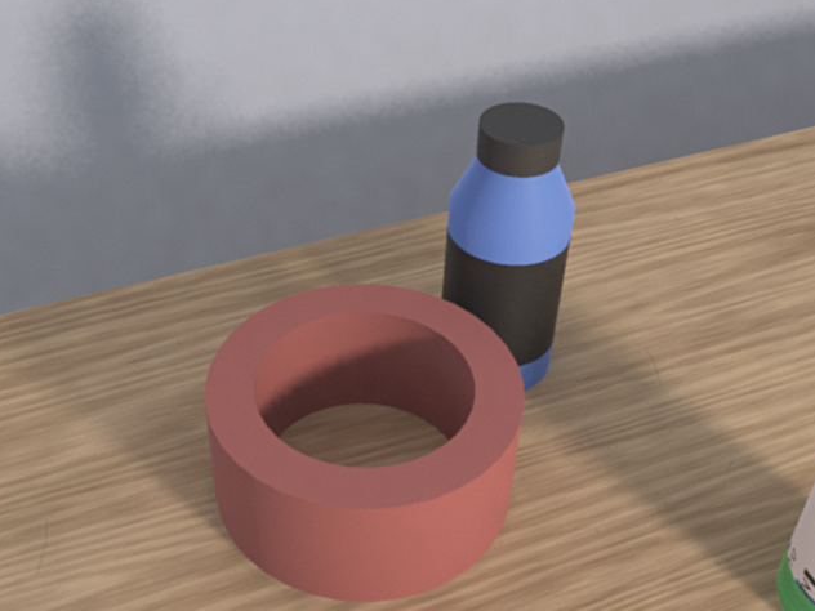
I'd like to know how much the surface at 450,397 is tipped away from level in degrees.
About 90 deg.

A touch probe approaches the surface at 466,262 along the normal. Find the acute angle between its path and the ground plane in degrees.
About 0 deg.

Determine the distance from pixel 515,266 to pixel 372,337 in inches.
About 2.4 in.

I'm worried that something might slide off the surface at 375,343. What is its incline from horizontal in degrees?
About 90 deg.

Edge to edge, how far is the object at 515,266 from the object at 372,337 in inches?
About 0.3 in.

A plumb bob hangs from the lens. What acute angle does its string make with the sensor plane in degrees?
About 40 deg.

